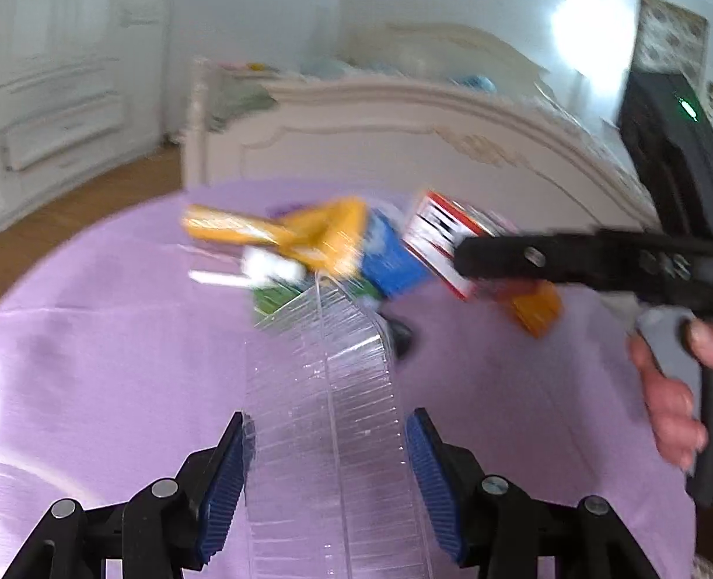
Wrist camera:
Operator: Where in the image do you see any wrappers, and how far from the camera (in centimetres)? Format: JSON
Robot: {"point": [304, 232], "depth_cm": 25.2}
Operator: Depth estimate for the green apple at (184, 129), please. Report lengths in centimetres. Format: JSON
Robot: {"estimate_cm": null}
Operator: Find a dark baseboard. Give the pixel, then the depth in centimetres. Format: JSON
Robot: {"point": null, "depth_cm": null}
Operator: What's the 3D distance point (548, 68) to point (133, 214) in centimetres? Format: JSON
Robot: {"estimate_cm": 312.6}
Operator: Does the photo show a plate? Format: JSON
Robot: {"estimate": false}
